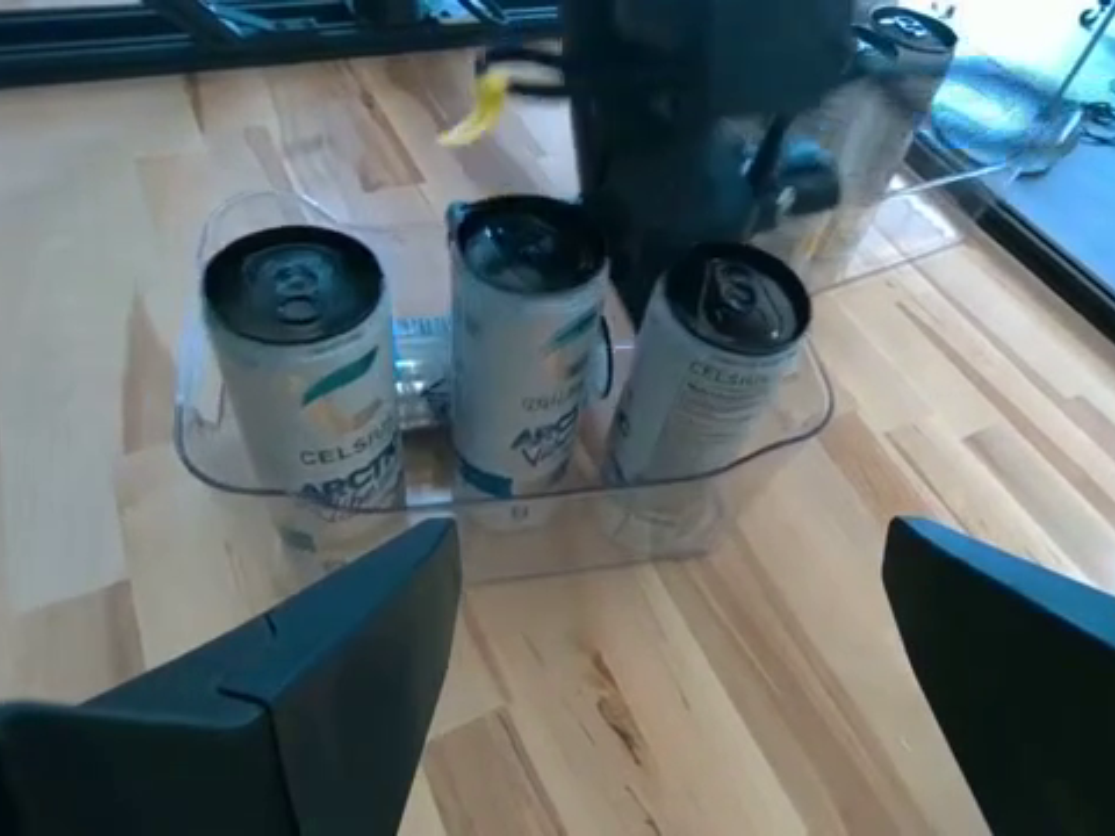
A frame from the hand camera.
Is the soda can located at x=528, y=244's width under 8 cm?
yep
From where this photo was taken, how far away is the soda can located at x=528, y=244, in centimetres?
26.2
